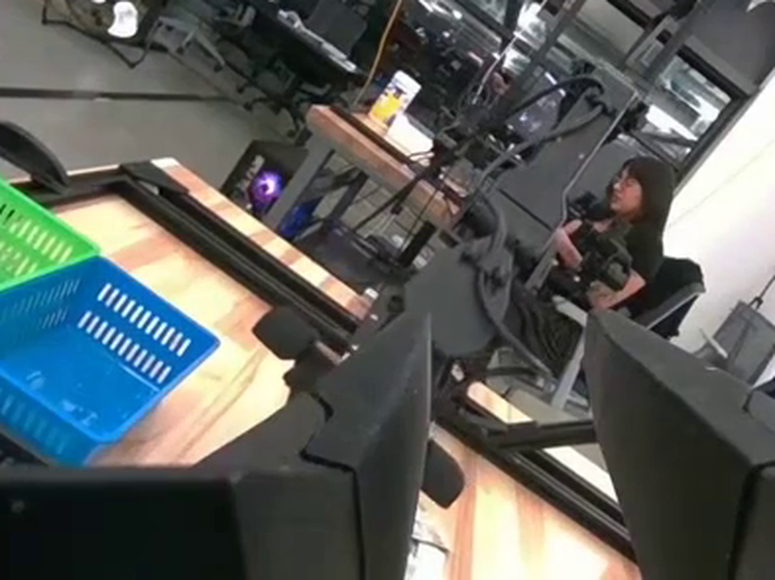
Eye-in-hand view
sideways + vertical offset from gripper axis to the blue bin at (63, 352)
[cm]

The alignment correction needed for the blue bin at (63, 352) in gripper coordinates is 28.4 cm to the left and 17.4 cm down.

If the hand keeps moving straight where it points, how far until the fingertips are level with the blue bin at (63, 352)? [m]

0.288 m more.

